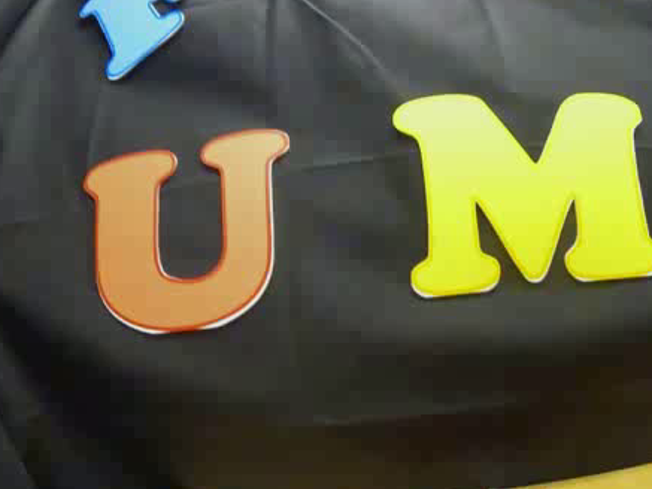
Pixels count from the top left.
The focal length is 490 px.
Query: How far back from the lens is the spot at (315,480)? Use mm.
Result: roughly 615 millimetres
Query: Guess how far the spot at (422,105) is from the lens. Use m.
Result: roughly 0.626 metres
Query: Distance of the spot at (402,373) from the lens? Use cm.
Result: roughly 57.1 centimetres
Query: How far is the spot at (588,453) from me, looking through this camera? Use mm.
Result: roughly 538 millimetres
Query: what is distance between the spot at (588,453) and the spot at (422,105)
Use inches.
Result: roughly 24.1 inches
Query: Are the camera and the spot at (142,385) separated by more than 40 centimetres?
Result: yes
